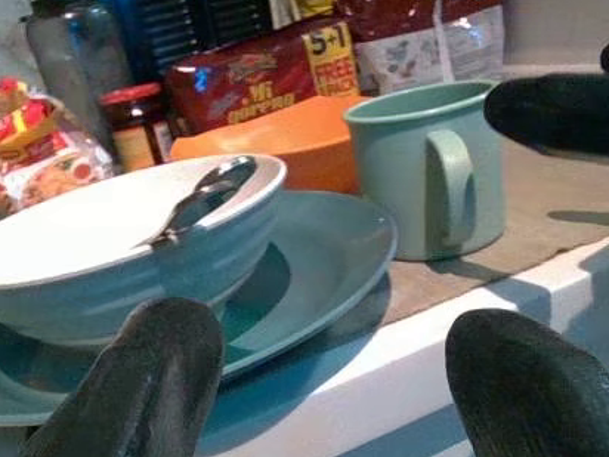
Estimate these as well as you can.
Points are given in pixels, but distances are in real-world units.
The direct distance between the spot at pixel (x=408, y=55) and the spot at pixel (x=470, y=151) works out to 33.3 centimeters.
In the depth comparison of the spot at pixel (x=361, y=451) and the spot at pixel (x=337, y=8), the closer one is the spot at pixel (x=361, y=451).
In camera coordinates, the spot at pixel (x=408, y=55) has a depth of 60.6 centimeters.
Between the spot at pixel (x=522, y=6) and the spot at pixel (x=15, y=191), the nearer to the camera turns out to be the spot at pixel (x=15, y=191).
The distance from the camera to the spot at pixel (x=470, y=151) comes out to 30.1 centimeters.
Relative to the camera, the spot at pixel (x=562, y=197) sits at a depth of 36.7 centimeters.
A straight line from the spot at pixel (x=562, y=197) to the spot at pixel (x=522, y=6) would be 34.3 centimeters long.
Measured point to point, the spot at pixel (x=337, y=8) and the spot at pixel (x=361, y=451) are 47.4 centimeters apart.
